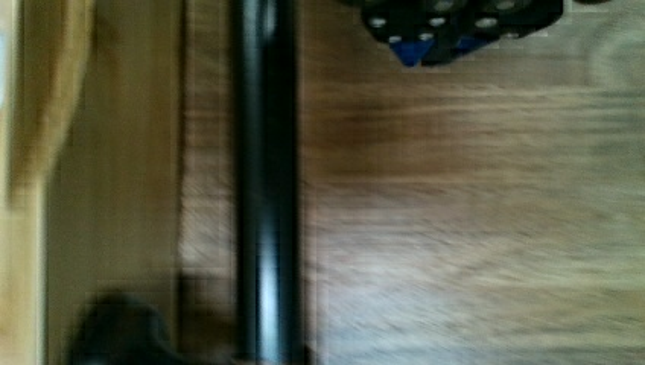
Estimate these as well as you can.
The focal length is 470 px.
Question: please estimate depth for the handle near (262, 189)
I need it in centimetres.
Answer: 14.1 centimetres

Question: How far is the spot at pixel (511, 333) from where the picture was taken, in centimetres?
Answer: 19.5 centimetres

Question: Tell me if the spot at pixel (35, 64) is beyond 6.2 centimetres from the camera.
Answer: yes

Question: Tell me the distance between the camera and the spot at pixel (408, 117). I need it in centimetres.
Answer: 21.2 centimetres

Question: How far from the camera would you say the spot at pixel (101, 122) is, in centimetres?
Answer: 14.3 centimetres

